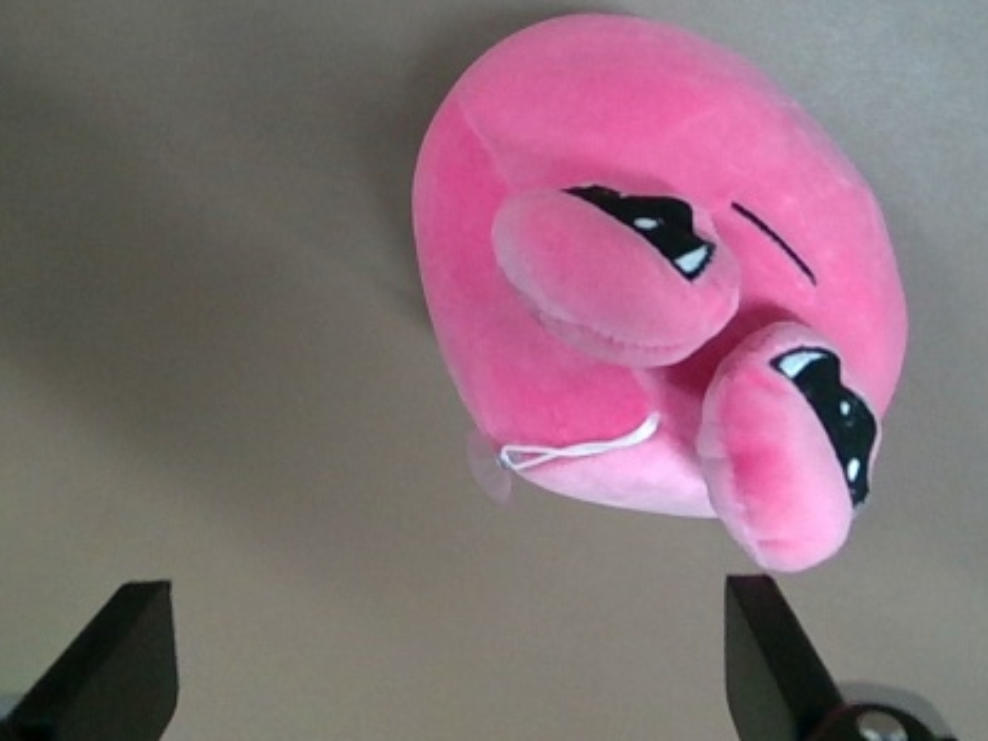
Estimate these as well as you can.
**is it lined up with the pink toy within 1.7 inches or not
Yes or no?**
No

**Tell me the distance from the viewpoint to the pink toy. Answer in inches.**
8.1

